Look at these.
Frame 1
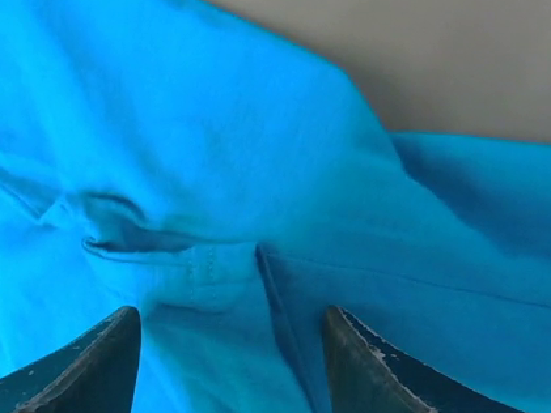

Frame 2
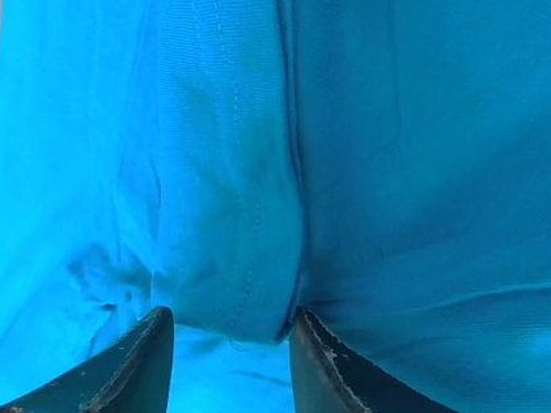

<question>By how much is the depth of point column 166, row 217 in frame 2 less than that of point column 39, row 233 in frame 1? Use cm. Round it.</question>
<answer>3</answer>
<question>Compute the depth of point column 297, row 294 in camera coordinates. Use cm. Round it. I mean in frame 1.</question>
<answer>16</answer>
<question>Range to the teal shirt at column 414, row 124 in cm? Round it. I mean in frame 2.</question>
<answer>12</answer>
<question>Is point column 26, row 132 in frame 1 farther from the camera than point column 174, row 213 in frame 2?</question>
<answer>yes</answer>
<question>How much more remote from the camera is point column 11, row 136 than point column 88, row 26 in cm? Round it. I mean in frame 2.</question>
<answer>4</answer>
